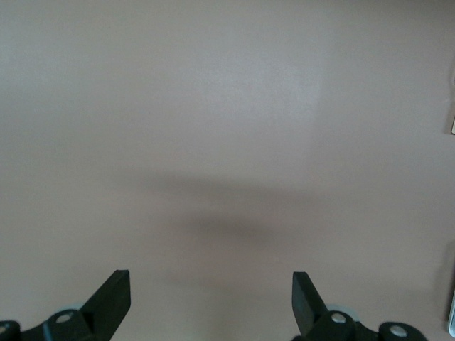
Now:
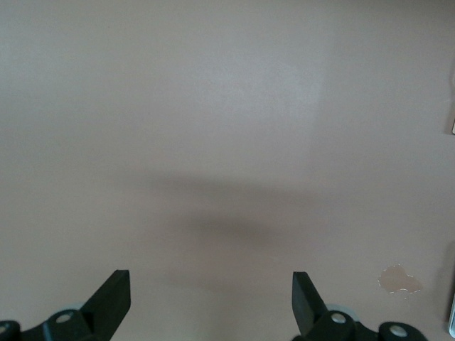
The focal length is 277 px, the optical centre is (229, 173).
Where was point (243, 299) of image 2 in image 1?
[243, 299]
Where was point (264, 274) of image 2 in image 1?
[265, 274]
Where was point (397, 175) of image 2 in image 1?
[396, 174]
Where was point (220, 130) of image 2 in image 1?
[221, 130]
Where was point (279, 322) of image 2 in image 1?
[279, 322]
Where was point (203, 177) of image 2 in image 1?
[203, 177]
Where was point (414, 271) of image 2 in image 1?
[414, 270]
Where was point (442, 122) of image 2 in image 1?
[442, 122]
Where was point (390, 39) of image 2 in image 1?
[390, 39]
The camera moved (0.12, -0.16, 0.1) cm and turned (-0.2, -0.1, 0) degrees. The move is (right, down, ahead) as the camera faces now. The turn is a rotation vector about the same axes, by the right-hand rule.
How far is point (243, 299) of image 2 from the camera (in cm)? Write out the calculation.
Match in image 1: (243, 299)
Lens distortion: small
Corrected for the turn = (243, 299) rotated by (0.2, 0.1, 0) degrees = (243, 298)
Parallax in y = 298 − 299 = -1 px, too small to triangulate
Depth by eye ≈ 57.8 cm
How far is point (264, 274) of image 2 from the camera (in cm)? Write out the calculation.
Match in image 1: (265, 274)
Lens distortion: small
Corrected for the turn = (265, 274) rotated by (0.2, 0.1, 0) degrees = (265, 273)
Parallax in x = 265 − 264 = 1 px, too small to triangulate
Depth by eye ≈ 56.6 cm
